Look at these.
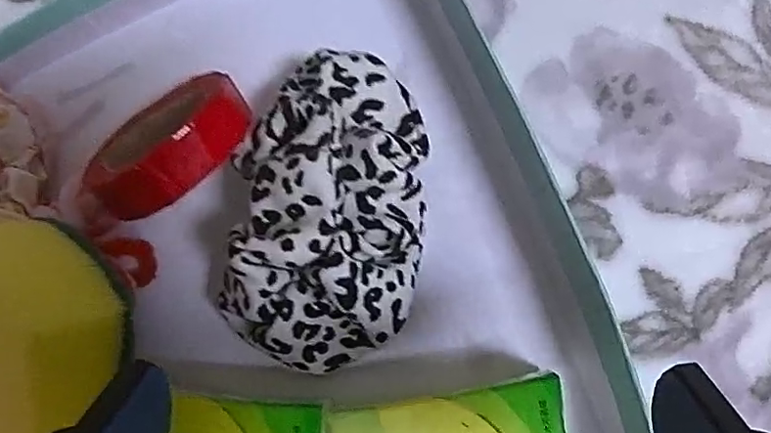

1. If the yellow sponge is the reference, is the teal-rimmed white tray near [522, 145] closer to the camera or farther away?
farther
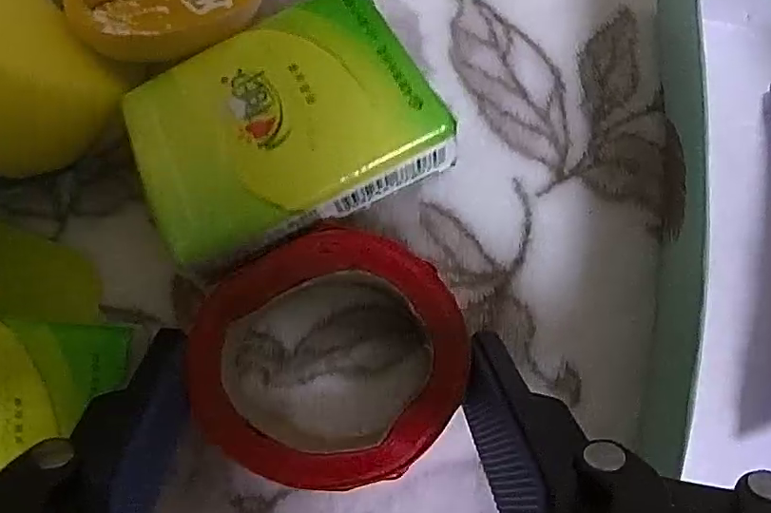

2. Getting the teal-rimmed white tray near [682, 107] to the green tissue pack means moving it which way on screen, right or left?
left
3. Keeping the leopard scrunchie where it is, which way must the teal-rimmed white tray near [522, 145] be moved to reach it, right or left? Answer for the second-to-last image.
left
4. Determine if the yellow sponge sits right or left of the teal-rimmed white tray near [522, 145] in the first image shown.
left
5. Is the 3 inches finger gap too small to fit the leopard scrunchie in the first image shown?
No
